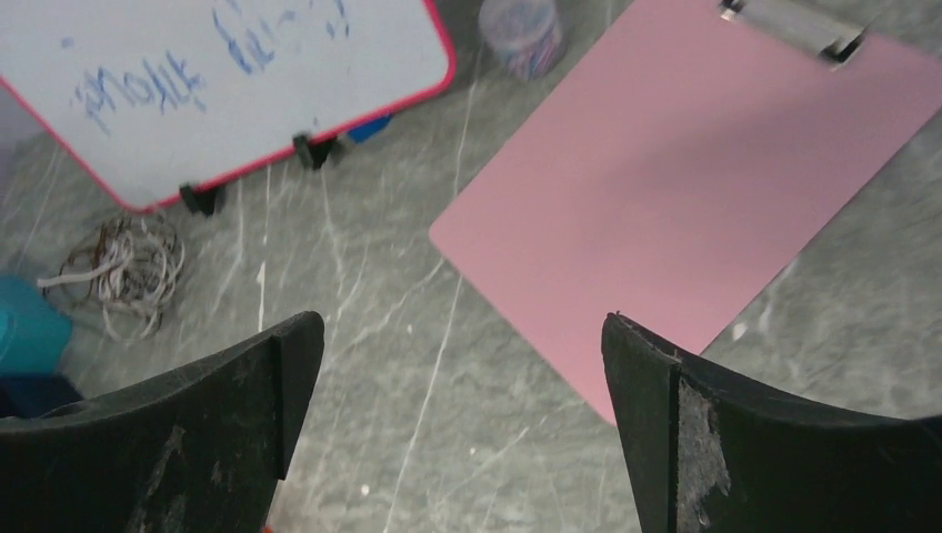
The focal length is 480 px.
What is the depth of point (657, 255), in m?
0.337
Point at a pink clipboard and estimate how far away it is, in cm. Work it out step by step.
Location: (701, 143)
Edge pixels: (518, 329), (793, 48)
Size in pixels = sqrt((793 - 518)^2 + (329 - 48)^2) = 393 px
True size: about 27.8 cm
Depth = focal length * true size / size in pixels = 480 * 27.8 / 393 = 34.0 cm
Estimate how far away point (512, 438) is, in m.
0.347
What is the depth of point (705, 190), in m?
0.335
